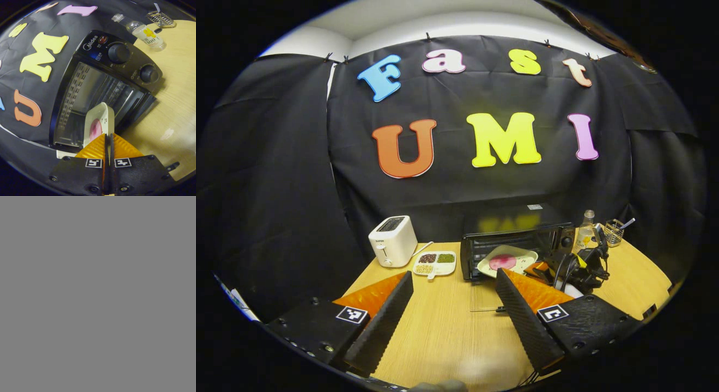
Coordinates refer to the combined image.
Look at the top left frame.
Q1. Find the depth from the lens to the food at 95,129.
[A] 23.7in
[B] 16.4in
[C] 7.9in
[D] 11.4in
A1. [C] 7.9in

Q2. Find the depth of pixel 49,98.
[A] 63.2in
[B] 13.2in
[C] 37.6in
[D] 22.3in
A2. [D] 22.3in

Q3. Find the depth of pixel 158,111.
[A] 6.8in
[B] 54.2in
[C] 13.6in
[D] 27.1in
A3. [A] 6.8in

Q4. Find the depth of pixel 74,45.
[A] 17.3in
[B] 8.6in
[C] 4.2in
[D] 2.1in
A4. [A] 17.3in

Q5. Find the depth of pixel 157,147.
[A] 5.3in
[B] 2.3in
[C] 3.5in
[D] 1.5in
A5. [A] 5.3in

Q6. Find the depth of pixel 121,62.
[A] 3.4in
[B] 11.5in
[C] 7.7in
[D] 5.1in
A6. [D] 5.1in

